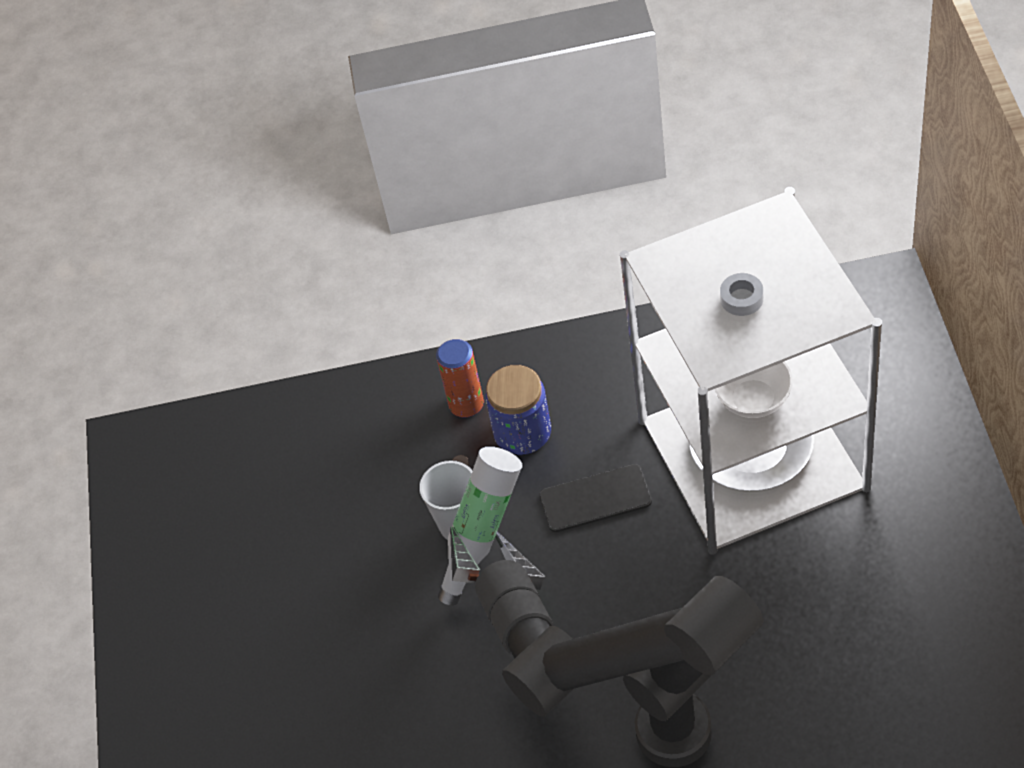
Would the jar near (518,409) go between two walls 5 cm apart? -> No
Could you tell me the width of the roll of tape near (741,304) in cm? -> 5 cm
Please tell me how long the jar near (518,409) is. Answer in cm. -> 13 cm
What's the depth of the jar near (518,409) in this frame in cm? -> 267 cm
